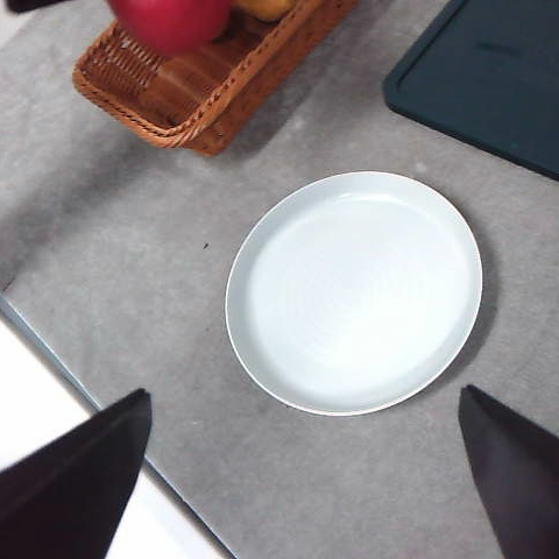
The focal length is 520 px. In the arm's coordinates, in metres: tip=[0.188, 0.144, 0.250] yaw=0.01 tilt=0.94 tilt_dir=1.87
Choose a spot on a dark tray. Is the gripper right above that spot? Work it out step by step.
Dark tray: pixel (552, 89)
Going straight down, the gripper lands at: (443, 508)
Offset right in the picture ~ 0.117 m
Offset up in the picture ~ 0.283 m
Picture right, in the arm's axes = (cos(yaw), sin(yaw)) = (cos(0.01), sin(0.01)) = (1.000, 0.010)
Picture up, in the arm's axes = (-sin(yaw), cos(yaw)) = (-0.010, 1.000)
Move = offset right * picture right + offset up * picture up = 0.117 * (1.000, 0.010) + 0.283 * (-0.010, 1.000) = (0.114, 0.284) m
Goal = tip + move = (0.188, 0.144) + (0.114, 0.284) = (0.302, 0.428) m
Length of the move = sqrt(0.114**2 + 0.284**2) = 0.306 m
Lined up (within 0.02 m)? 0.306 >= 0.02, so no
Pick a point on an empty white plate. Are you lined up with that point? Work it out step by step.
Empty white plate: pixel (354, 292)
Going straight down, the gripper lands at: (443, 508)
Offset right in the picture ~ -0.044 m
Offset up in the picture ~ 0.143 m
Picture right, in the arm's axes = (cos(yaw), sin(yaw)) = (cos(0.01), sin(0.01)) = (1.000, 0.010)
Picture up, in the arm's axes = (-sin(yaw), cos(yaw)) = (-0.010, 1.000)
Move = offset right * picture right + offset up * picture up = -0.044 * (1.000, 0.010) + 0.143 * (-0.010, 1.000) = (-0.045, 0.143) m
Goal = tip + move = (0.188, 0.144) + (-0.045, 0.143) = (0.143, 0.287) m
Length of the move = sqrt((-0.045)**2 + 0.143**2) = 0.150 m
Lined up (within 0.02 m)? 0.150 >= 0.02, so no
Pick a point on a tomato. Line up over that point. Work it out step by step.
Tomato: pixel (171, 20)
Going straight down, the gripper lands at: (443, 508)
Offset right in the picture ~ -0.106 m
Offset up in the picture ~ 0.259 m
Picture right, in the arm's axes = (cos(yaw), sin(yaw)) = (cos(0.01), sin(0.01)) = (1.000, 0.010)
Picture up, in the arm's axes = (-sin(yaw), cos(yaw)) = (-0.010, 1.000)
Move = offset right * picture right + offset up * picture up = -0.106 * (1.000, 0.010) + 0.259 * (-0.010, 1.000) = (-0.109, 0.258) m
Goal = tip + move = (0.188, 0.144) + (-0.109, 0.258) = (0.079, 0.402) m
Length of the move = sqrt((-0.109)**2 + 0.258**2) = 0.280 m
Lined up before moving (within 0.02 m)? 0.280 >= 0.02, so no
